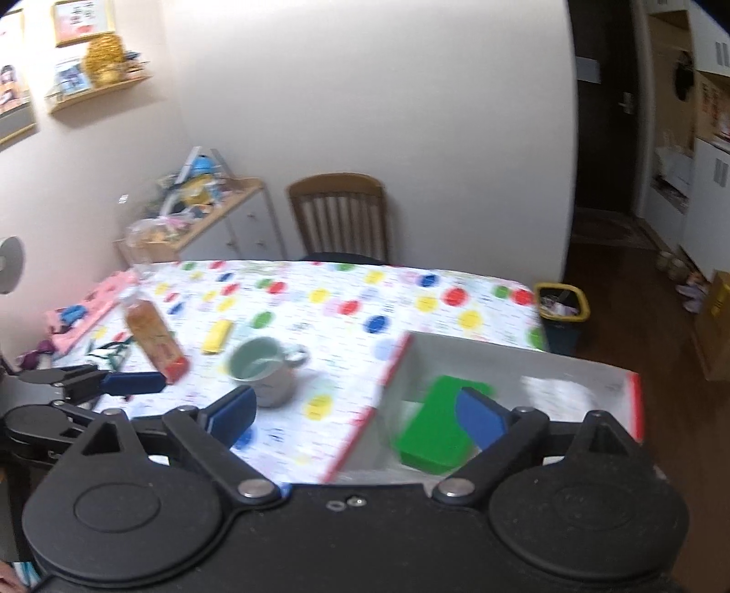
The distance between the lens and the spot at pixel (389, 568) is 0.041m.
The range from the camera to the spot at pixel (514, 95) is 0.877m.
In this image, the depth of the spot at pixel (180, 67) is roughly 1.065m.
The image puts the spot at pixel (326, 215) at a depth of 1.363m.
